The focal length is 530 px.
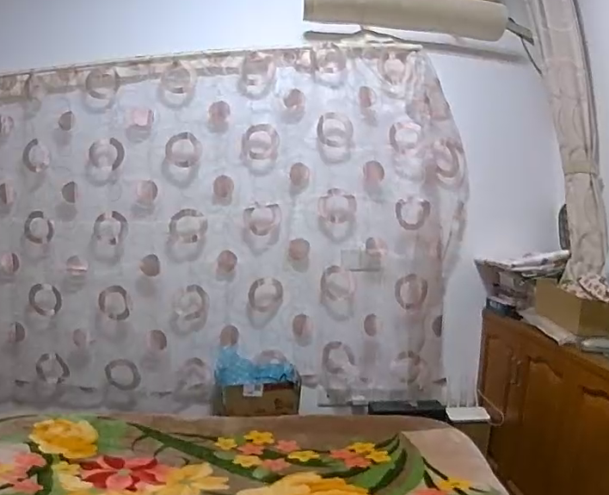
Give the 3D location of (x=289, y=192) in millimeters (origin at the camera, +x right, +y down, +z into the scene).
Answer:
(-55, -222, 2174)

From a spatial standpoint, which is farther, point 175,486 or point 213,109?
point 213,109

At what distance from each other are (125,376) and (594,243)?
200.8 cm

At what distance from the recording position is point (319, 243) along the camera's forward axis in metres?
2.182

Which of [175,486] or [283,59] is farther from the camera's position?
[283,59]

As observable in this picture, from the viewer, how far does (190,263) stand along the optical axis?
2140mm

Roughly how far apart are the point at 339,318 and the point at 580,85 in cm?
143.4

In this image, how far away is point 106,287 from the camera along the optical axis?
6.907ft

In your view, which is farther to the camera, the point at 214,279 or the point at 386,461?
the point at 214,279

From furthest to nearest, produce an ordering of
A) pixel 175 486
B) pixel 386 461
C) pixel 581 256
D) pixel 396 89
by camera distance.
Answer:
pixel 396 89
pixel 581 256
pixel 386 461
pixel 175 486

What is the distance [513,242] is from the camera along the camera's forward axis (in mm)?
2263

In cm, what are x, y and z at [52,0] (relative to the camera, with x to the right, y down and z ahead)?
(-104.4, -121.3, 211.0)

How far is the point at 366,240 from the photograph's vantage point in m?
2.192

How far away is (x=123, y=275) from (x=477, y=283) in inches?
58.95

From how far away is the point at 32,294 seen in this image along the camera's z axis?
2.080 metres

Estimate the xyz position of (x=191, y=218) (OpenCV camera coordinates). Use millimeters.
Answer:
(-448, -122, 2140)

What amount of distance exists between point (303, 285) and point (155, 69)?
3.566 ft

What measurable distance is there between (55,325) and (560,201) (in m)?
2.317

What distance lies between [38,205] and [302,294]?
116.7 cm

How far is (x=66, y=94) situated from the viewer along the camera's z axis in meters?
2.091

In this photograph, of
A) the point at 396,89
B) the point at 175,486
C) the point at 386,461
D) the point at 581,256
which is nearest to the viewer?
the point at 175,486

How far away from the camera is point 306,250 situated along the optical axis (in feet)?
7.150

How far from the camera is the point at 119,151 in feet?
6.922
